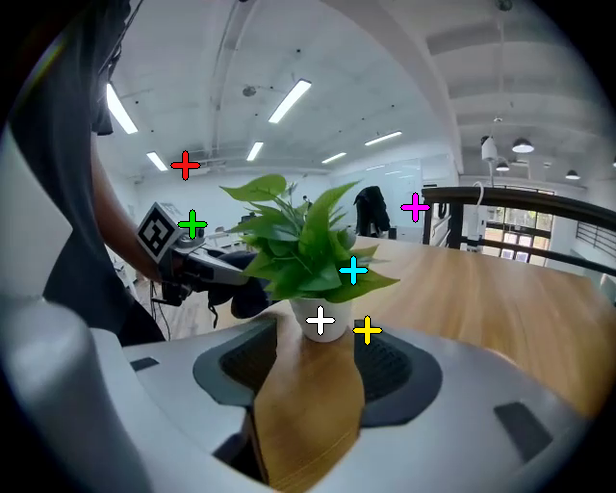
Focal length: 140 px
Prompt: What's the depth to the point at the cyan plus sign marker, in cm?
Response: approx. 13 cm

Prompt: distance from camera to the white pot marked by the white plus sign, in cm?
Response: approx. 19 cm

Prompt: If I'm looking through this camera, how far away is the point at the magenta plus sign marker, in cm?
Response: approx. 408 cm

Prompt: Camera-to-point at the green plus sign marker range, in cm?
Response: approx. 21 cm

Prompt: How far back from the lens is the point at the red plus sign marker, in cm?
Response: approx. 319 cm

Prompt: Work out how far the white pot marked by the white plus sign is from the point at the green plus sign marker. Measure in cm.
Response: approx. 26 cm

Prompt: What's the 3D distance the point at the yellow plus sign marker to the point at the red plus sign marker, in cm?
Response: approx. 554 cm

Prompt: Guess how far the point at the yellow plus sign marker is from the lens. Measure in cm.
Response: approx. 6 cm

